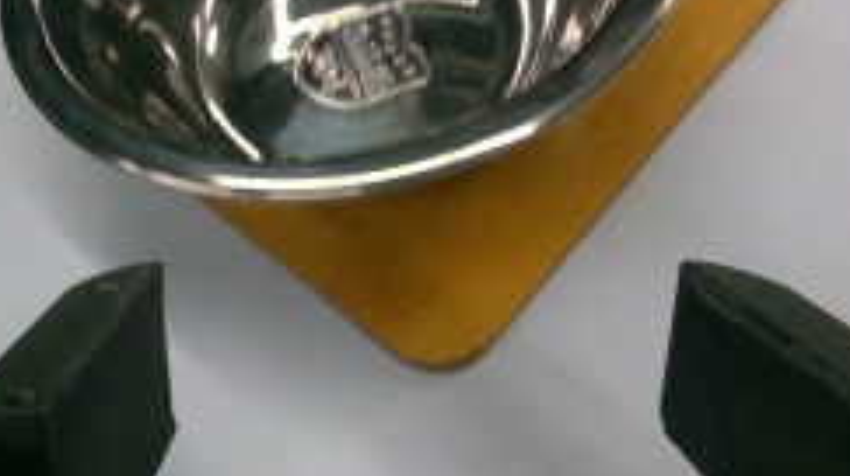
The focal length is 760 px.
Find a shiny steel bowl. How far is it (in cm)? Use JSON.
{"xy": [309, 19], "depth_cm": 19.4}
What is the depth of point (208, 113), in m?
0.181
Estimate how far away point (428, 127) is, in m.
0.175
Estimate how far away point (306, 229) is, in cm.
17.1
